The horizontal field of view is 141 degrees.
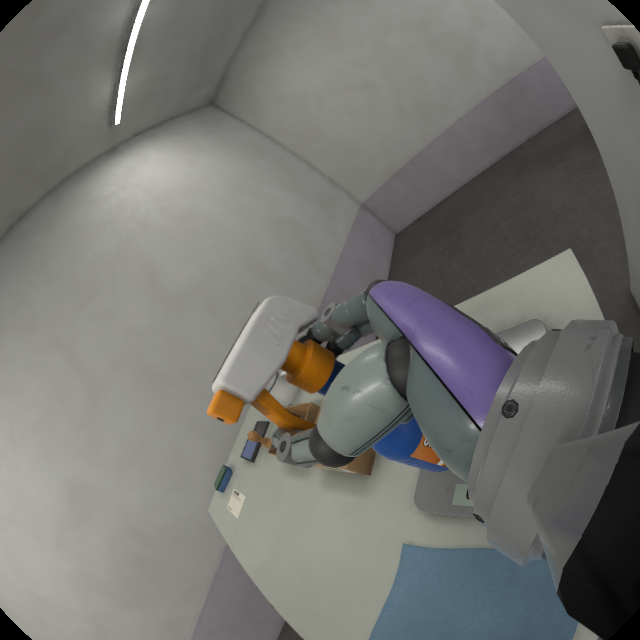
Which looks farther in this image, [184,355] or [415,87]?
[415,87]

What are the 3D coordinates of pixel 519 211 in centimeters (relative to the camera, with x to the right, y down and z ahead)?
(135.3, -73.6, 128.6)

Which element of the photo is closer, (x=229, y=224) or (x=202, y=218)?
(x=202, y=218)

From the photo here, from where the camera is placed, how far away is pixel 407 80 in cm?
147.6

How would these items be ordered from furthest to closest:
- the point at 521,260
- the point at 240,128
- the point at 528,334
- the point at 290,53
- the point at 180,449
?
the point at 240,128 > the point at 290,53 > the point at 521,260 > the point at 180,449 > the point at 528,334

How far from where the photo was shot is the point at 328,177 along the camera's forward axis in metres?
2.551

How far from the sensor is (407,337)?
3.24 inches

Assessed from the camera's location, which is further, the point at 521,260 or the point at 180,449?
the point at 521,260

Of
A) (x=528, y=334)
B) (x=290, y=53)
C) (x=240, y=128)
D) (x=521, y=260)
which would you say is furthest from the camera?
(x=240, y=128)

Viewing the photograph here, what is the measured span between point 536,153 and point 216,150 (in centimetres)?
276.7

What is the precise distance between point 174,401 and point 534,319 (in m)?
1.386

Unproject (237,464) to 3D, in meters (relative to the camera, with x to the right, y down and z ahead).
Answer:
(-0.294, 0.515, 0.794)

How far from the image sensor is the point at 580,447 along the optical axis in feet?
0.046

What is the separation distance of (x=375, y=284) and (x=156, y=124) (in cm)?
271.2

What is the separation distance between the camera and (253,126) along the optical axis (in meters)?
2.221

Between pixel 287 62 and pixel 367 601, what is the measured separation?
3123mm

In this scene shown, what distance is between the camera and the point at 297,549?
0.336m

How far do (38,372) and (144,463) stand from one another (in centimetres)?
72.7

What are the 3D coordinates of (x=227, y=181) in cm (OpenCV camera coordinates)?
(-74.4, -111.5, 179.3)

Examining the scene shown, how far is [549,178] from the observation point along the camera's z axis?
3.611ft

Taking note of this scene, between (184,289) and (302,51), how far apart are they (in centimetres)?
235.9

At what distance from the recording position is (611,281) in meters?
0.589

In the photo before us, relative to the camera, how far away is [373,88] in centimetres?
163.4
